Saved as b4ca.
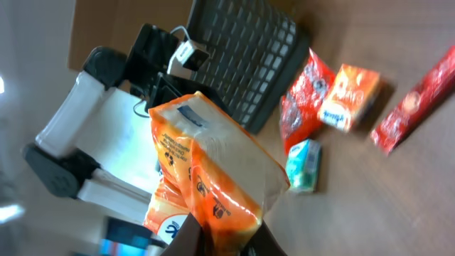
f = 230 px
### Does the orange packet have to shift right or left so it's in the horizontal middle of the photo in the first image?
Left

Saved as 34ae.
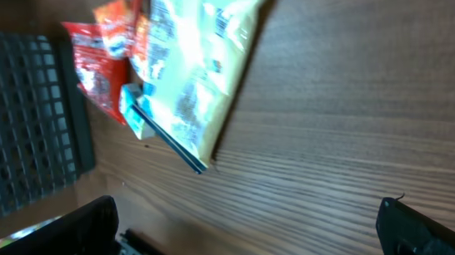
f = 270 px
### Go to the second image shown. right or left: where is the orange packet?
Left

